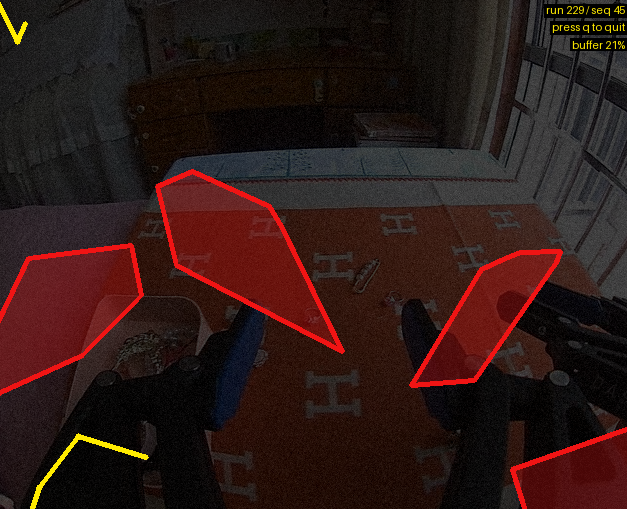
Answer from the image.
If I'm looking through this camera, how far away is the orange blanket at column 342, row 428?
221mm

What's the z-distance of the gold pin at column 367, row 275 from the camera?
335mm

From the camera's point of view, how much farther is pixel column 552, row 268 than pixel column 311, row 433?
98mm

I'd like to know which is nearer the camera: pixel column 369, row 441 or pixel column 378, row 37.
pixel column 369, row 441

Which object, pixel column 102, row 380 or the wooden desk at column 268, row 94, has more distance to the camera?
the wooden desk at column 268, row 94

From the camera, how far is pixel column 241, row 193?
460mm

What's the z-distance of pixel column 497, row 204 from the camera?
419mm

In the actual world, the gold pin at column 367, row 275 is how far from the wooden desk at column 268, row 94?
968mm

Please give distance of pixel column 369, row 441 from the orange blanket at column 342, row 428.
25mm

